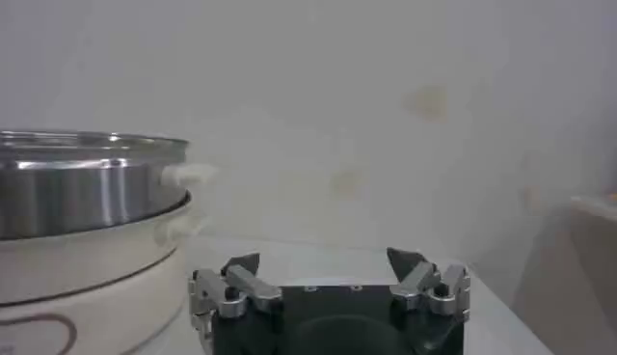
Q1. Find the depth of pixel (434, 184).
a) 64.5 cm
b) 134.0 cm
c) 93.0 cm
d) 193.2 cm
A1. a) 64.5 cm

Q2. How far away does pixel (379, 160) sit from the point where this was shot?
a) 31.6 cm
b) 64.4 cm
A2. b) 64.4 cm

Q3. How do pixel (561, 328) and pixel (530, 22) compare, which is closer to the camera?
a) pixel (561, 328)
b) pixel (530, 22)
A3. b) pixel (530, 22)

